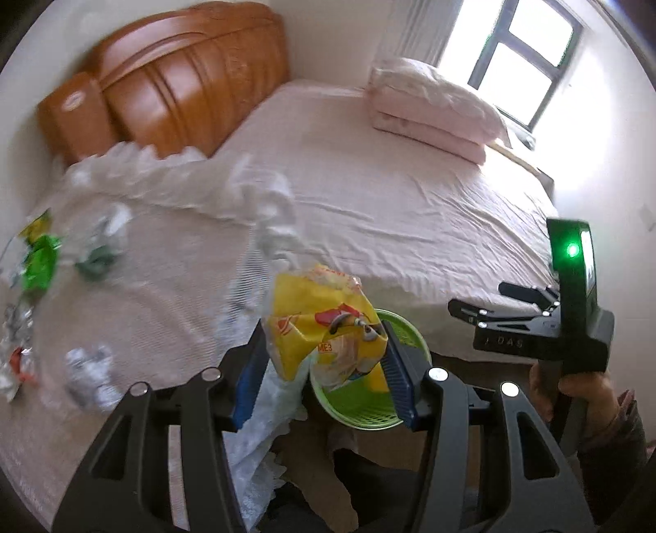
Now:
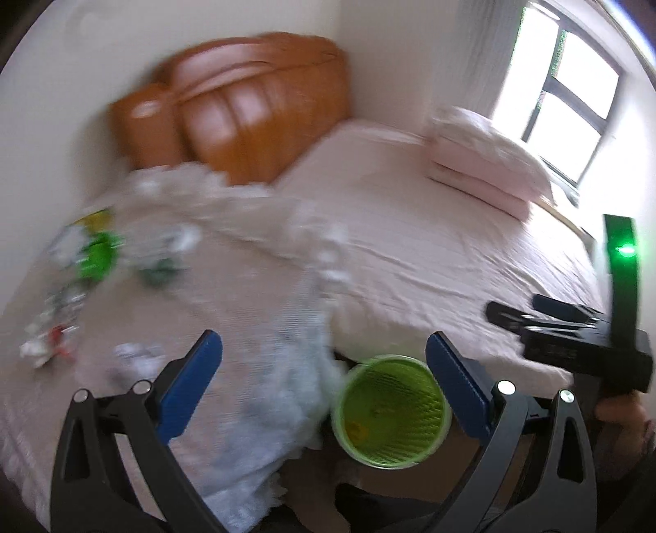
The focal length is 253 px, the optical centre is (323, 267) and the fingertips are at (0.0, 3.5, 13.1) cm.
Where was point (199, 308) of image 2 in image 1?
[142, 293]
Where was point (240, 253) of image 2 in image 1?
[178, 224]
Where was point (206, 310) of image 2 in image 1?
[149, 293]
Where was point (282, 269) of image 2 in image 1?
[224, 231]
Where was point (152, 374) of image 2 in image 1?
[107, 378]
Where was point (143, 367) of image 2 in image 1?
[94, 371]
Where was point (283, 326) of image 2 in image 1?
[234, 294]
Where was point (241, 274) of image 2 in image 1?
[181, 246]
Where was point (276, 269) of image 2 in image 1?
[217, 233]
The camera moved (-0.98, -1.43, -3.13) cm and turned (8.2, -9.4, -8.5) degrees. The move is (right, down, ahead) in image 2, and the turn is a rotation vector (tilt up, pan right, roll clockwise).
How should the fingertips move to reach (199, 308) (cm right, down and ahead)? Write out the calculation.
In image 1: (142, 293)
Lens distortion: too large to triangulate
Depth ≈ 25.9 cm
Right of the camera ≈ -13.9 cm
Down from the camera ≈ 4.7 cm
From the fingertips = (right, down, depth) − fingertips = (-13.9, 4.7, 25.9) − (0.0, 3.5, 13.1) = (-13.9, 1.2, 12.8) cm
Would closing now pinch that exact spot? no
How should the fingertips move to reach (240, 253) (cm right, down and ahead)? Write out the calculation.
In image 1: (178, 224)
Lens distortion: too large to triangulate
Depth ≈ 30.9 cm
Right of the camera ≈ -10.5 cm
Down from the camera ≈ -1.7 cm
From the fingertips = (right, down, depth) − fingertips = (-10.5, -1.7, 30.9) − (0.0, 3.5, 13.1) = (-10.5, -5.2, 17.8) cm
Would closing now pinch that exact spot? no
